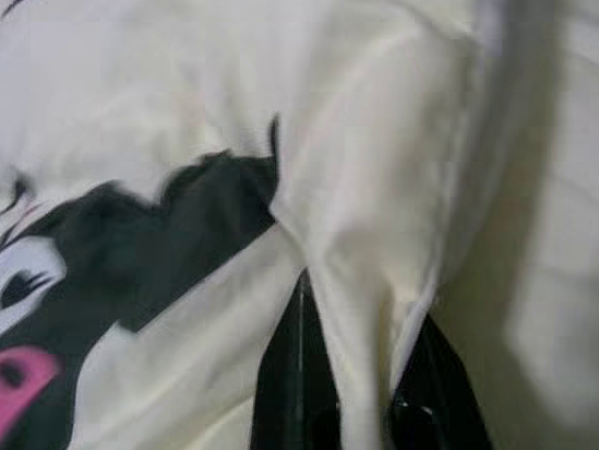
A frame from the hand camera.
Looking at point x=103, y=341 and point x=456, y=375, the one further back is point x=103, y=341.
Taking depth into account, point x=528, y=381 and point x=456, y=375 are 0.034 metres apart.
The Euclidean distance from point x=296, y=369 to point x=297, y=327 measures 0.007 metres.
